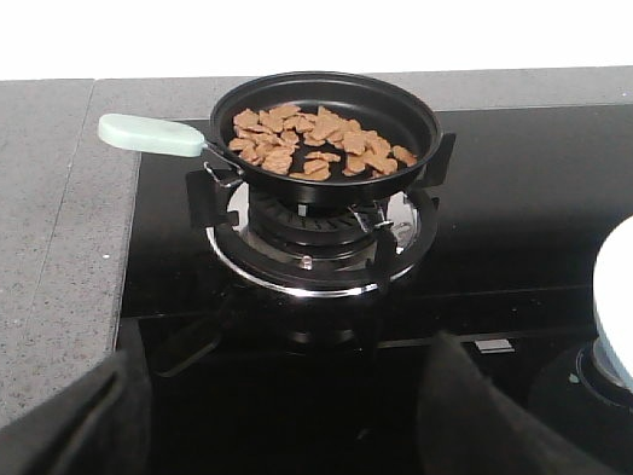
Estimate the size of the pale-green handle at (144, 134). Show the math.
Real size: about 6.1 cm
Edges: (99, 128), (204, 143)
Size in the image = sqrt((204 - 99)^2 + (143 - 128)^2) = 106 px
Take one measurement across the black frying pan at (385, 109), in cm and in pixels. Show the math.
Real size: about 22.2 cm
Edges: (103, 139), (440, 139)
Size in the image = 440 - 103 = 337 px
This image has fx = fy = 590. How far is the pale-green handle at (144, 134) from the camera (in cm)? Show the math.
Depth = focal length * real size / size in the image = 590 * 6.1 / 106 = 34.0 cm
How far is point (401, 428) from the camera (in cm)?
34.0
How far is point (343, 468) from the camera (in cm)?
32.2
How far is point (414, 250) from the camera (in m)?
0.438
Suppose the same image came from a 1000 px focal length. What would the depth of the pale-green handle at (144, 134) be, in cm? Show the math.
Depth = focal length * real size / size in the image = 1000 * 6.1 / 106 = 57.5 cm
